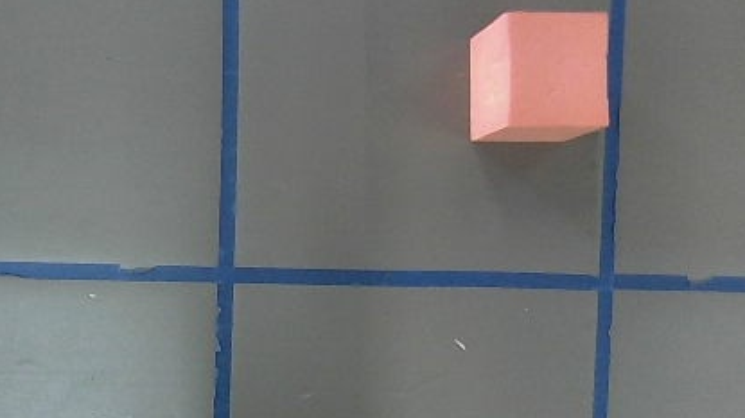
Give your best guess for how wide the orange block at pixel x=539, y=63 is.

7.7 centimeters

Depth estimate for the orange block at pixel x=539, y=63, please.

45.8 centimeters

